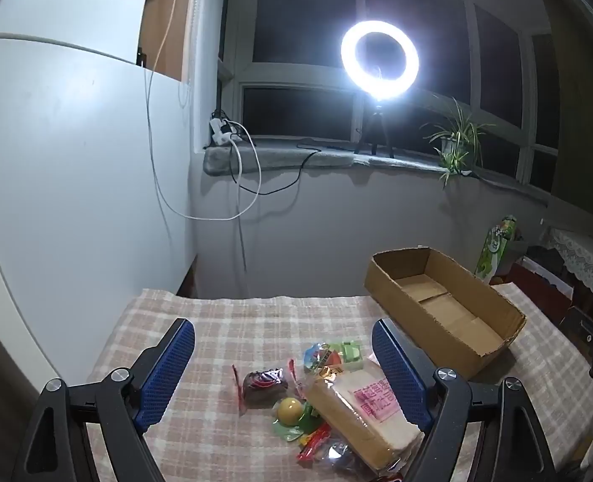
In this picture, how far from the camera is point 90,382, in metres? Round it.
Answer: Point 90,382 sits about 0.20 metres away.
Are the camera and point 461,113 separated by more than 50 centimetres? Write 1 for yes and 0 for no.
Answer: 1
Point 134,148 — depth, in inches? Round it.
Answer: That's 13 inches.
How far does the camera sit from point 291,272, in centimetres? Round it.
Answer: Its depth is about 82 centimetres.
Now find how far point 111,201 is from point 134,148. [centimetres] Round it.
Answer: Roughly 11 centimetres.
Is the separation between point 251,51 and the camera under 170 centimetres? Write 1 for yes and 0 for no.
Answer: 1
